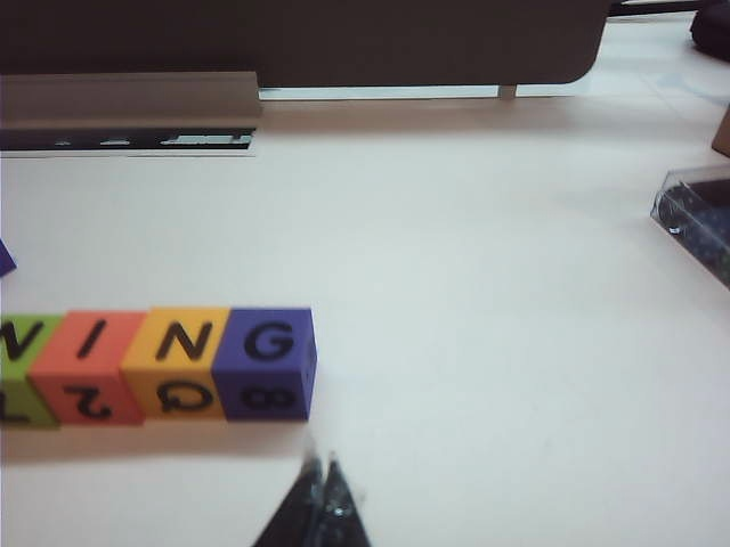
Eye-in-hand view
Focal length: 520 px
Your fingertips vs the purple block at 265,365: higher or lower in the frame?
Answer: lower
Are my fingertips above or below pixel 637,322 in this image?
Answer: below
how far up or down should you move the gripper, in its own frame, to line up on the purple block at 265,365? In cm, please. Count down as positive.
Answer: 11.3
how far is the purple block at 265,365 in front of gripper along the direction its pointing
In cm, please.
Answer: 15.6
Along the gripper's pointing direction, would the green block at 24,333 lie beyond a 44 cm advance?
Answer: nope
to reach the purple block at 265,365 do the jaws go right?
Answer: nope
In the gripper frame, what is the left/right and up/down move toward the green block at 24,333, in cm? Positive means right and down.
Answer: (-20.1, 11.1)
